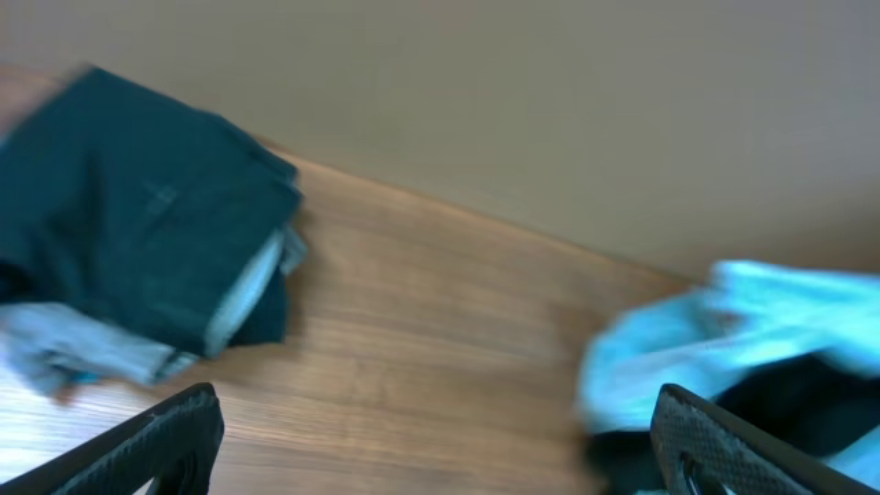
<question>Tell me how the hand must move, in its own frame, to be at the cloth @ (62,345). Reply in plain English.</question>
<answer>The hand-frame displacement from the fingertips to the cloth @ (62,345) is 0.300 m to the left, 0.152 m down and 0.209 m forward.</answer>
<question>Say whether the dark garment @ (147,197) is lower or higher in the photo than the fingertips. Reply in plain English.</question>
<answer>In the photo, the dark garment @ (147,197) appears higher than the fingertips.</answer>
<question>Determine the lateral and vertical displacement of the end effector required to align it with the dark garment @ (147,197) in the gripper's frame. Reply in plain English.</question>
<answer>In the tool frame, pointing the fingers straight at the dark garment @ (147,197) calls for a shift of 0.259 m to the left and 0.060 m down.</answer>
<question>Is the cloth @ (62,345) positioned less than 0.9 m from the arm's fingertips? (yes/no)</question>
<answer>Yes</answer>
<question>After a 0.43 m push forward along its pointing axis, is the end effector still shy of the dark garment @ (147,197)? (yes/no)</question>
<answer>No</answer>
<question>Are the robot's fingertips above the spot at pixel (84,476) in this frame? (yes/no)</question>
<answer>Yes.</answer>
